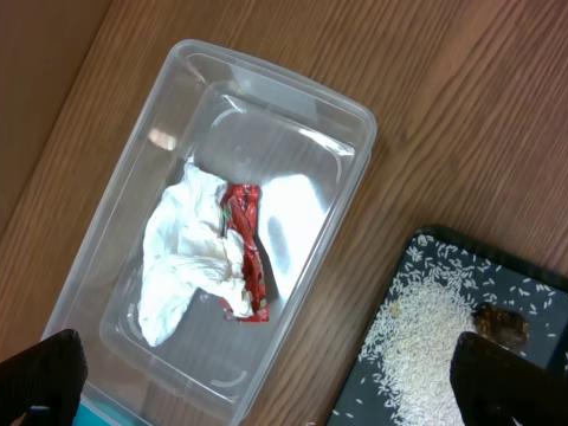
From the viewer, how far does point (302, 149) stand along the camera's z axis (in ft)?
1.300

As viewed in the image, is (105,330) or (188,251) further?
(105,330)

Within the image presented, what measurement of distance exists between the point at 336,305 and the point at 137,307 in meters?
0.203

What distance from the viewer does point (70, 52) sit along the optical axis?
0.428 metres

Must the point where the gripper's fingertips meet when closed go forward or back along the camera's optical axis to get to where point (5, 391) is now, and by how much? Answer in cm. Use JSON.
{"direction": "back", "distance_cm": 3.0}

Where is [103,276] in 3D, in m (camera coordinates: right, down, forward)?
(-0.193, 0.068, 0.401)

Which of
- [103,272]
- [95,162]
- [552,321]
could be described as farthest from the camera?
[95,162]

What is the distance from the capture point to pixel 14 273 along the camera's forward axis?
1.490ft

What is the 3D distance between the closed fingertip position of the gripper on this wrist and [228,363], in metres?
0.335

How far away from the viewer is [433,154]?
0.377 metres

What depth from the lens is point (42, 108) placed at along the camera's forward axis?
1.403 ft

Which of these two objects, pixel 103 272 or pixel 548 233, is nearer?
pixel 548 233

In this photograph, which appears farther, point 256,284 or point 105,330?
point 105,330

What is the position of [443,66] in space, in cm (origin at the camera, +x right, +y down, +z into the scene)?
(15.5, -14.3, 37.9)

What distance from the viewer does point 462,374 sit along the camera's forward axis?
9.2 cm

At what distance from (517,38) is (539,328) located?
0.269 metres

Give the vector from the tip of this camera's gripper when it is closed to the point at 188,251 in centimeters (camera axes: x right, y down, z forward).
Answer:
(-8.9, 0.3, 27.7)

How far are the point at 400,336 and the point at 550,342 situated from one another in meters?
0.128

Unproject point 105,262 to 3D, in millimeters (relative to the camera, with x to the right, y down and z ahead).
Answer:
(-187, 51, 392)

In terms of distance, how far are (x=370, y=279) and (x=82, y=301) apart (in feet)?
0.930

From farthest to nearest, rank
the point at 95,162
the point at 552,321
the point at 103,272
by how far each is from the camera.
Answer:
1. the point at 95,162
2. the point at 103,272
3. the point at 552,321

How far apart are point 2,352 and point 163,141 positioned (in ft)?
1.112

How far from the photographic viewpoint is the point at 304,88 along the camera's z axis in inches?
11.75

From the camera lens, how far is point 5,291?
45.5 cm

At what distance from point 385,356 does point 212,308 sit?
18.1 centimetres

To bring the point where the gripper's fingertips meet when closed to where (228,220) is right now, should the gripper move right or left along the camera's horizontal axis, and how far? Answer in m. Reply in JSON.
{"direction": "left", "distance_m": 0.050}

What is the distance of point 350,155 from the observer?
38.8 centimetres
